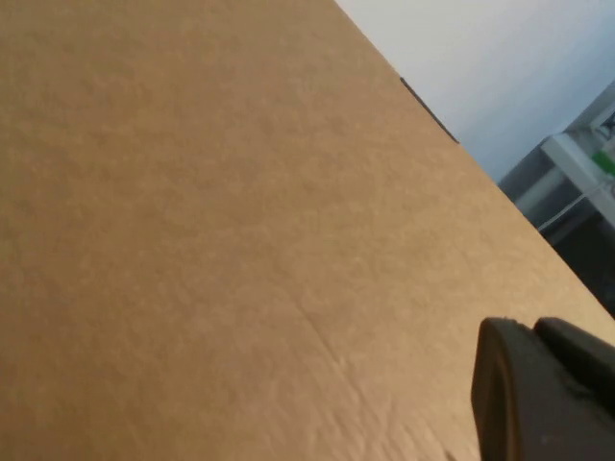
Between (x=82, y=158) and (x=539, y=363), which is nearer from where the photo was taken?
(x=539, y=363)

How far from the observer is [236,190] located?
195 millimetres

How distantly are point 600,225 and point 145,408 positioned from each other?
1.346 meters

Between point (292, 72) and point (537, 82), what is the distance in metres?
0.862

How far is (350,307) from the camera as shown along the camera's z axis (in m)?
0.185

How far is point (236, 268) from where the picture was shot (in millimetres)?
172

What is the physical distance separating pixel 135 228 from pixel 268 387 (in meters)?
0.058

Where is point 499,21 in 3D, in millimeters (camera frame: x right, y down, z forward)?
(255, -280, 757)

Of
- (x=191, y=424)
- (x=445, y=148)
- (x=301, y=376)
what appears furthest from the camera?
(x=445, y=148)

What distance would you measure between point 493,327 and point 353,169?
13.7cm

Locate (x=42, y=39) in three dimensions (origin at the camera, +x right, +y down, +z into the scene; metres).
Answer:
(-0.087, -0.067, 0.197)

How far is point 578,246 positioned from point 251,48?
49.49 inches

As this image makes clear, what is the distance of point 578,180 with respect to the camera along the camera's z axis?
4.140ft

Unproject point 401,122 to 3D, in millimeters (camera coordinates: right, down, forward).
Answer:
(48, -56, 284)

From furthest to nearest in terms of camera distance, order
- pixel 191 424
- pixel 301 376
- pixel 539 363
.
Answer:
pixel 301 376
pixel 191 424
pixel 539 363

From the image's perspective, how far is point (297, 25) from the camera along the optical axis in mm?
297

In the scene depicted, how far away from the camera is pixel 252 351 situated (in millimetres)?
156

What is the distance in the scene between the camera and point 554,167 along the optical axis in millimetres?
1321

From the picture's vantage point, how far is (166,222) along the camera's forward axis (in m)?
0.171

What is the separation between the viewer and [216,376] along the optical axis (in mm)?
146

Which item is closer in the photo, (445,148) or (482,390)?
(482,390)

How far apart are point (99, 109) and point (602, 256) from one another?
4.376 ft

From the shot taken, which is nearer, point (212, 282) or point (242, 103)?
point (212, 282)
